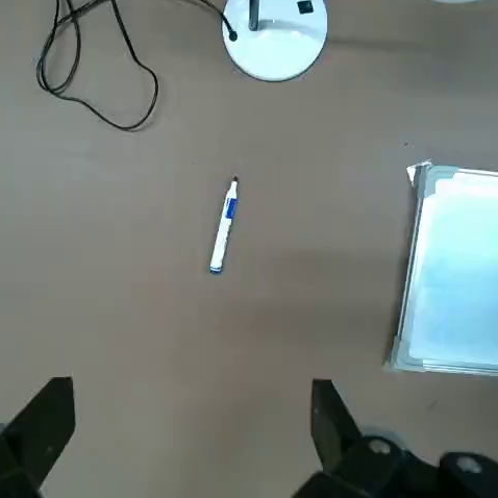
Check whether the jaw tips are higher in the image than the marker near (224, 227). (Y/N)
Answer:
N.
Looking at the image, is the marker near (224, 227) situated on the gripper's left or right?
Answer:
Right.
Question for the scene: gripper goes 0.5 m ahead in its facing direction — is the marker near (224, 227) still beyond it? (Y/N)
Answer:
N.
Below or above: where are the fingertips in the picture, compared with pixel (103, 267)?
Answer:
Below.
